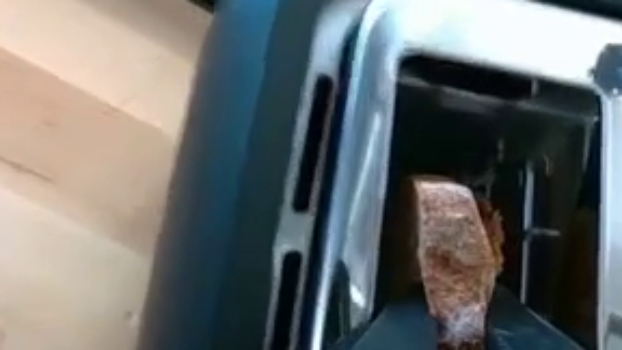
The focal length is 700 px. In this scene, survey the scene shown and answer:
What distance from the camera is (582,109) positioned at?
0.10 m

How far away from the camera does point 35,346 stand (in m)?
0.25

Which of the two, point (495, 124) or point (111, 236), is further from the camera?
point (111, 236)

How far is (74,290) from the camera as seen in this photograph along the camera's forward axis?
0.26 meters

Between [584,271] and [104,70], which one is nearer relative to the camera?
[584,271]

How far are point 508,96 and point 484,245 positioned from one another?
0.082ft

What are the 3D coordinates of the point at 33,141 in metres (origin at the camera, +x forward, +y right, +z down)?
(0.266, -0.098, -0.012)

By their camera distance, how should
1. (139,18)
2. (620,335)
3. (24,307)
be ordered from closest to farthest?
(620,335) → (24,307) → (139,18)

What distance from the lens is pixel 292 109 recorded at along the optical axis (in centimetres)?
9.9

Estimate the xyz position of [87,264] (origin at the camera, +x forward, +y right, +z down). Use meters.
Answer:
(0.260, -0.078, 0.032)

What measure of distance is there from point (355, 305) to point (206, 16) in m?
0.22

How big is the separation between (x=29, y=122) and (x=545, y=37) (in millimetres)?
213

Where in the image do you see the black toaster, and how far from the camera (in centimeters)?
(253, 189), 9.6 centimeters

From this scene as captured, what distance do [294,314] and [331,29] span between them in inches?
1.61

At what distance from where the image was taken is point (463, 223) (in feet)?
0.32

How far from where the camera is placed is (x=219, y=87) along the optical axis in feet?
0.35

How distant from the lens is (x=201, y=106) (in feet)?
0.36

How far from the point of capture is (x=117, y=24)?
281 millimetres
